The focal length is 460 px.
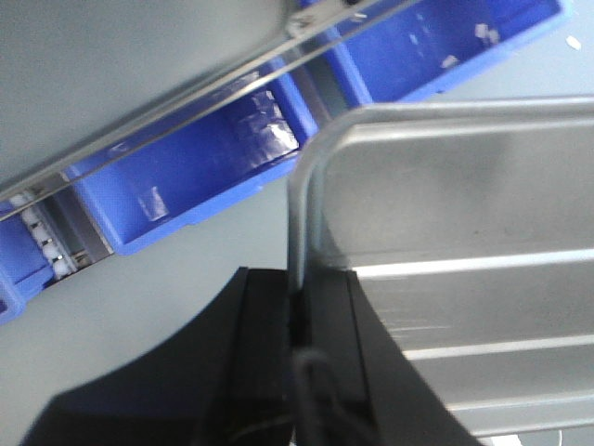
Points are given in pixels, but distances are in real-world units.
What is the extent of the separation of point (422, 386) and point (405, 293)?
6.4cm

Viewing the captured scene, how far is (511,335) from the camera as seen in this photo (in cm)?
15.8

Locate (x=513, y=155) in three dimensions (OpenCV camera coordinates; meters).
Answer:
(0.057, -0.011, 0.115)

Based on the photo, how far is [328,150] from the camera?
0.356 feet

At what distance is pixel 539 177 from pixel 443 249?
0.100ft

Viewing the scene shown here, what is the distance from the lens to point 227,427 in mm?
70

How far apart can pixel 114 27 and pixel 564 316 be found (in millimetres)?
255

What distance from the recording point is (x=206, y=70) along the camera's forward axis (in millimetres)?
272

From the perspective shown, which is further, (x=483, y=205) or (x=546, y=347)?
(x=546, y=347)

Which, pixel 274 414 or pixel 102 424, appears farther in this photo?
pixel 274 414

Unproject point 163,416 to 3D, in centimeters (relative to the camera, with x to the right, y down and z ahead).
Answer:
(-1.5, 2.6, 5.7)

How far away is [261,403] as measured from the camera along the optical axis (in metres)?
0.073

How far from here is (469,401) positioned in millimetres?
177

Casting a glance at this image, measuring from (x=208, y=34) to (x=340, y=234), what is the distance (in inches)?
7.28

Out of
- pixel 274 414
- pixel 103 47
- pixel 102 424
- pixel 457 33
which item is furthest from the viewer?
pixel 457 33

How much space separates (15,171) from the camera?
28.8cm

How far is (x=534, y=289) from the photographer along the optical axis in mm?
143

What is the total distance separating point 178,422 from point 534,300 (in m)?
0.131

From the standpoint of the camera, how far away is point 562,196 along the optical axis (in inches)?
4.85

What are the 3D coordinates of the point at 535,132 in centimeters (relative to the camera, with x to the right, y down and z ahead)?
(6.3, -1.7, 11.6)

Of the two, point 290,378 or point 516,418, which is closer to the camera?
point 290,378

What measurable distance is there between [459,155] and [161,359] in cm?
8.2

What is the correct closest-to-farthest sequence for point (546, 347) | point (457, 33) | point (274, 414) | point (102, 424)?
point (102, 424)
point (274, 414)
point (546, 347)
point (457, 33)
